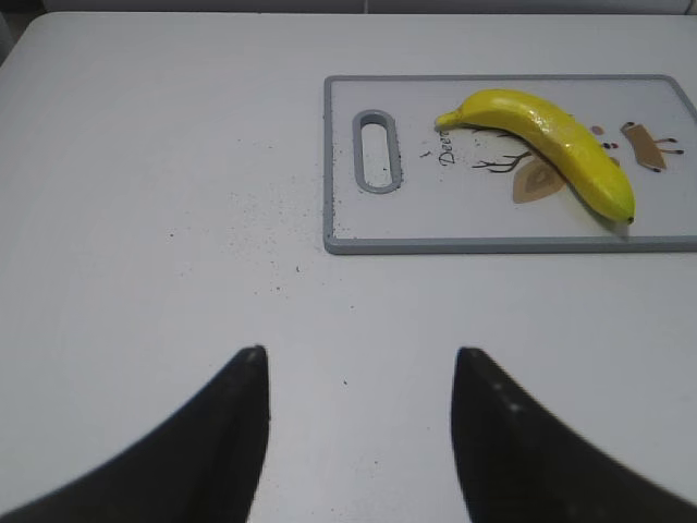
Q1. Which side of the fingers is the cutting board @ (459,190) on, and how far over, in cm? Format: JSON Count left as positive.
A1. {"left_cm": -8.7}

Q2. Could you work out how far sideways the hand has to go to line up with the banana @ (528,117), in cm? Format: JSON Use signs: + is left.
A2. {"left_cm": -15.0}

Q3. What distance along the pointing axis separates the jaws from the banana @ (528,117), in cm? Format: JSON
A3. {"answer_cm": 37.8}

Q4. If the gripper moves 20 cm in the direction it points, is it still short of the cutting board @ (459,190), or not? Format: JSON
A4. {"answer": true}

